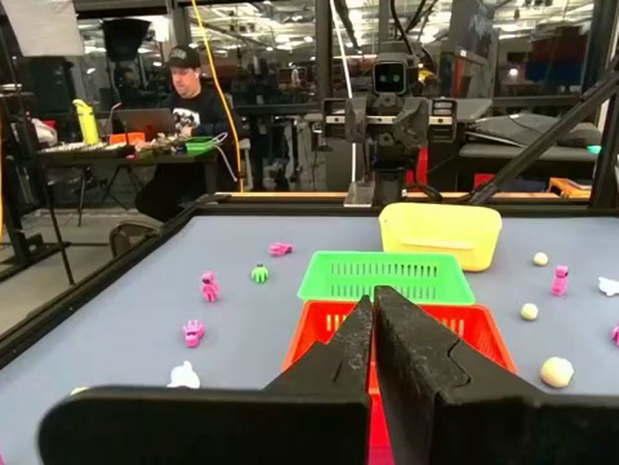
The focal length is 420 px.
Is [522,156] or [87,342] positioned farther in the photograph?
[522,156]

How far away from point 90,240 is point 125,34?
171.6 cm

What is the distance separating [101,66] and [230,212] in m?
3.42

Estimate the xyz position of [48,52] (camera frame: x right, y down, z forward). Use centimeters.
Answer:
(-193.6, -133.6, 315.3)

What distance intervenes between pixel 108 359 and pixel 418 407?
39.6cm

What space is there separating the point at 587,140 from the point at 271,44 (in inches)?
115.52

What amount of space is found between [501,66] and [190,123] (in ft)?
8.46

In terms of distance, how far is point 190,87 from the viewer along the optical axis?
2360 mm

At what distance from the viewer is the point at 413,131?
538 mm

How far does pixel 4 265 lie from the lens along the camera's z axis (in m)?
2.79

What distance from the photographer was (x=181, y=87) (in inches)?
92.61

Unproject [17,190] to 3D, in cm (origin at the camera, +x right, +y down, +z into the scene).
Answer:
(-171.8, -24.7, 250.2)

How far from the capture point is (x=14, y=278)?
2.65 metres

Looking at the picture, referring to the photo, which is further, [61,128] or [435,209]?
[61,128]

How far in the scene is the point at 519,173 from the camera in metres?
0.69

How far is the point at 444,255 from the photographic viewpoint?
17.56 inches

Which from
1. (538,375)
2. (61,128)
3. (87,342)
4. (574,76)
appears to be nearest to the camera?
(538,375)

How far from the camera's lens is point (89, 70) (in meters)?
3.51

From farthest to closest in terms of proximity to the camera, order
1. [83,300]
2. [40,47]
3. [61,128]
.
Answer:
[40,47] → [61,128] → [83,300]

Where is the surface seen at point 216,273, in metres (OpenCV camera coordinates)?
(-0.123, 0.054, 0.559)

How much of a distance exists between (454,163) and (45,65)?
11.280ft

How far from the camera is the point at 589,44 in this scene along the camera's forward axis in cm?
329.3

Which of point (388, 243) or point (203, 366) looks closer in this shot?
point (203, 366)
